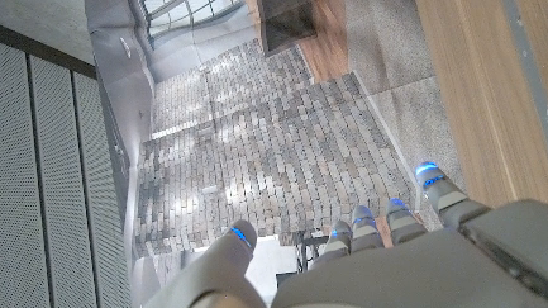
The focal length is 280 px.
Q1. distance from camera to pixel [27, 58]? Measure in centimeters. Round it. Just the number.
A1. 138

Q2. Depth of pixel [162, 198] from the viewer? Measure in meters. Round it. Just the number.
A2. 0.74

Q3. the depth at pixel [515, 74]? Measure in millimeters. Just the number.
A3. 247

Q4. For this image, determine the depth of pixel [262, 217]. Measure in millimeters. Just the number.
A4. 634

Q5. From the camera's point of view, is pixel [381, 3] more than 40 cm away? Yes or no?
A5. yes

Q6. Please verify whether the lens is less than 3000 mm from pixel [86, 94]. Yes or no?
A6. yes

